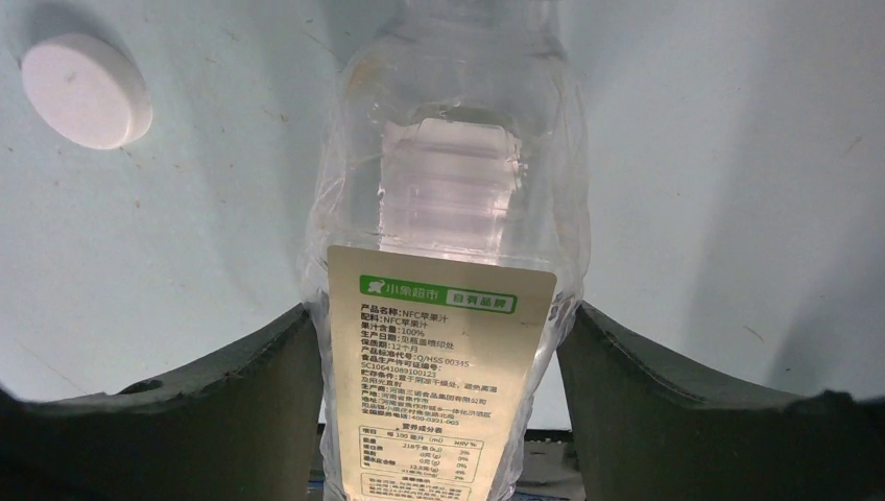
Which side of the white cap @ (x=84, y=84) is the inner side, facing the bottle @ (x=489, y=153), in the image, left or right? right
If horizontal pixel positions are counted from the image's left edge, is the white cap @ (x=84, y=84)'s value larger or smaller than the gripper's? smaller
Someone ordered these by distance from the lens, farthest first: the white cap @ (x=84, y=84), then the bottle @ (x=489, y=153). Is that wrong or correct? correct
